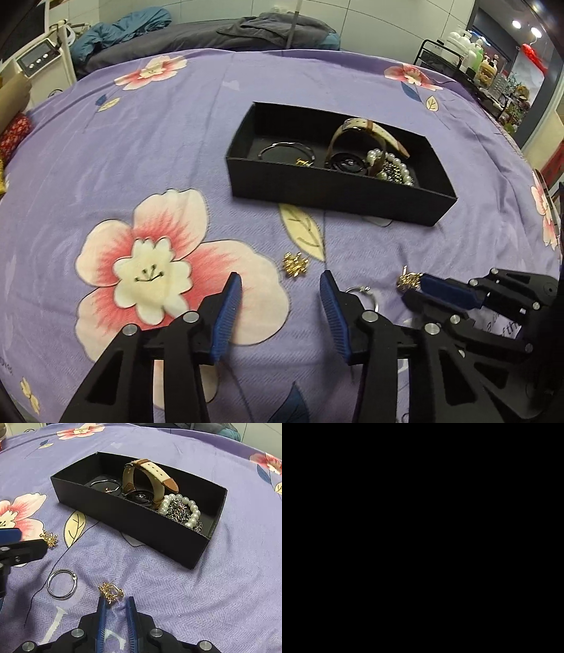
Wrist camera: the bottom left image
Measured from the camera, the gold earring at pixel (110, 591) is 0.122m away.
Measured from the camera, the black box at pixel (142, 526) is 0.146m away.
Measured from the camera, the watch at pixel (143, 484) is 0.224m away.
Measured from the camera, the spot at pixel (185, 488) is 0.195m away.
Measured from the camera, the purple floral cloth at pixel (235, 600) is 0.117m away.
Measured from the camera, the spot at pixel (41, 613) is 0.106m away.
